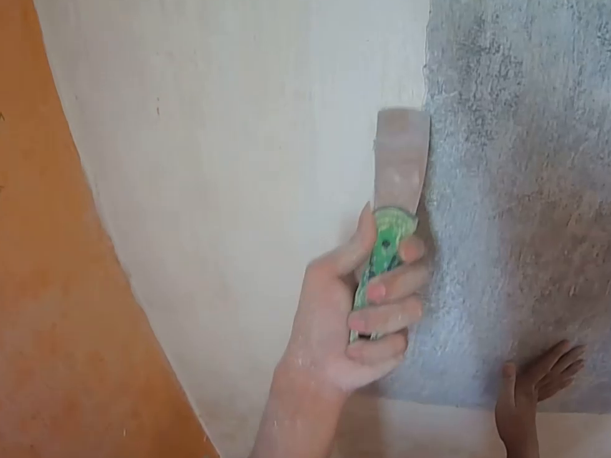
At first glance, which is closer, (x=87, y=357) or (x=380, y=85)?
(x=380, y=85)

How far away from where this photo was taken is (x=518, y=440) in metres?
0.369

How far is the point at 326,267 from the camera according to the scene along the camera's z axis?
25.6 centimetres

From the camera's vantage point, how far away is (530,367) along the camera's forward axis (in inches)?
16.10

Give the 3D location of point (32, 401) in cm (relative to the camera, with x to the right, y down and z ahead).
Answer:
(-27.6, 16.8, 28.8)

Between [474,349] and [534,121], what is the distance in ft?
0.937

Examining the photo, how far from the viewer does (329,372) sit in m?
0.249

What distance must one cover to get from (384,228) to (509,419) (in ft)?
1.074

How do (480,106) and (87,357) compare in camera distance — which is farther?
(87,357)

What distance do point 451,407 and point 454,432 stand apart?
9.7 centimetres

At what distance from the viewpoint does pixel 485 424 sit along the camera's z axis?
53.7 centimetres

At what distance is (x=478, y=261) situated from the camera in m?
0.346

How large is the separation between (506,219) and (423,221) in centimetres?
7.9

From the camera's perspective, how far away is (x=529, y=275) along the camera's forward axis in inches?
13.36

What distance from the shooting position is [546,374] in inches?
15.67

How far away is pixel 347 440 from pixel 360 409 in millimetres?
142

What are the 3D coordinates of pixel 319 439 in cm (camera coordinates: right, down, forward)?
(1.3, 15.9, 26.0)

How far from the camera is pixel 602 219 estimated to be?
0.923 ft

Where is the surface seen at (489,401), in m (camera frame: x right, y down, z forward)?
(0.285, 0.248, 0.491)

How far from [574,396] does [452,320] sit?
0.976ft
